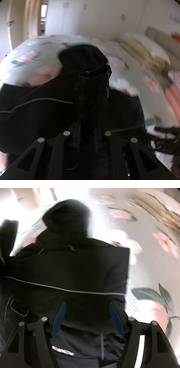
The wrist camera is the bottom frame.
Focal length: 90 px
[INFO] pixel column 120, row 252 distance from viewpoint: 10.8 inches
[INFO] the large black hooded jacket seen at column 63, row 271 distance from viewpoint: 9.7 inches
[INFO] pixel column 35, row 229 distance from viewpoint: 16.9 inches
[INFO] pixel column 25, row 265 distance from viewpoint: 10.4 inches
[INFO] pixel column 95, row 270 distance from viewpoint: 9.7 inches
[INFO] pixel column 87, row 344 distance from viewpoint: 7.0 inches
